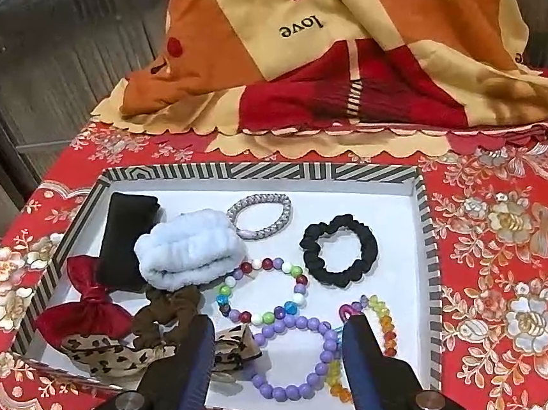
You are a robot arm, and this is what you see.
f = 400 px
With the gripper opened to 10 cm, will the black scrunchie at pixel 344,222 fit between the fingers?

Yes

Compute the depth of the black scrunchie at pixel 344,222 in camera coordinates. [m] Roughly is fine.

0.34 m

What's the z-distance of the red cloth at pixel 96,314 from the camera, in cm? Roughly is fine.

30 cm

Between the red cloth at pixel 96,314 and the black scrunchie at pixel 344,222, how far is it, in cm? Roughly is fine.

23 cm

